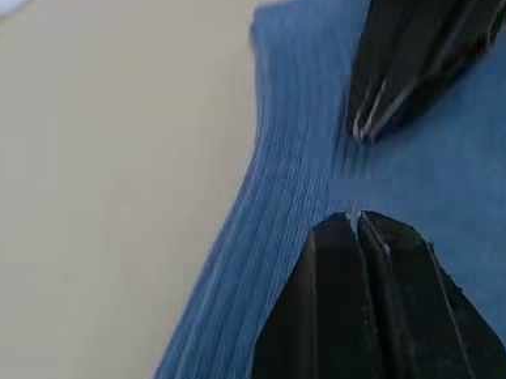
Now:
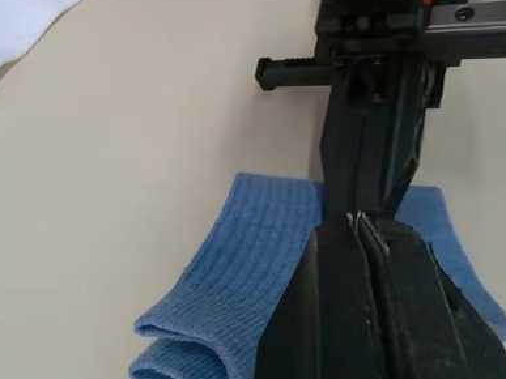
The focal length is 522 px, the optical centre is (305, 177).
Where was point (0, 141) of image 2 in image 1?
out of view
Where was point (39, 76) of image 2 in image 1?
[20, 38]
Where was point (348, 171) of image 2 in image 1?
moved
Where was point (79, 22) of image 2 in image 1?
out of view
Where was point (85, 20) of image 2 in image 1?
out of view
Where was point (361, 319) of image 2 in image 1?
on the gripper
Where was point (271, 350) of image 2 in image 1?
on the gripper
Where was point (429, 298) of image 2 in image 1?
on the gripper
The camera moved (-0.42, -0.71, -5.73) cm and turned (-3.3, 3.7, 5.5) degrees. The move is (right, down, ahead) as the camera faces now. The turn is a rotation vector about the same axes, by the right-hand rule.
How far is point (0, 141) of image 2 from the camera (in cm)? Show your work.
In image 1: out of view, so can't triangulate
Depth by eye ≈ 23.6 cm
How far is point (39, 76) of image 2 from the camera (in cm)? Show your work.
In image 1: (20, 38)
Lens distortion: small
Corrected for the turn = (20, 38) rotated by (3.3, -3.7, -5.5) degrees = (-45, 30)
Shift in x = -45 − 39 = -84 px
Pixels from centre = -45 − 305 = -350 px
Depth = (focal length × move right − pixels from centre × move ahead) ÷ shift = (522 × (-0.42) − (-350) × (-5.73)) ÷ (-84) = (-219.24 − 2005.5) ÷ (-84) = -2224.74 ÷ (-84) = 26.5 cm
